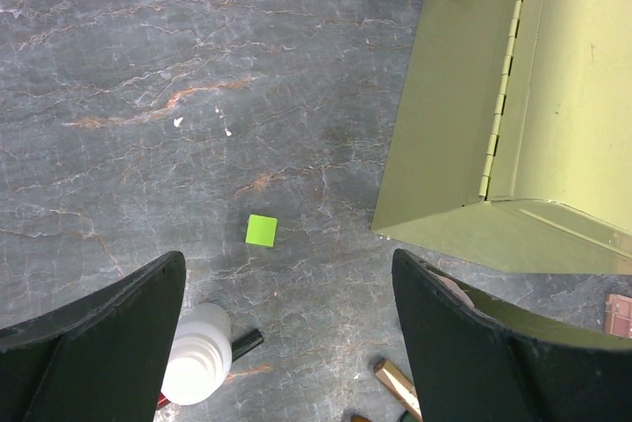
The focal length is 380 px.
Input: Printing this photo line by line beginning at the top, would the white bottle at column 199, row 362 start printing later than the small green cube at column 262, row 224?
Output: yes
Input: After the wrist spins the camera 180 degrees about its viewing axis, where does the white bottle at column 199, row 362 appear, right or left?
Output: right
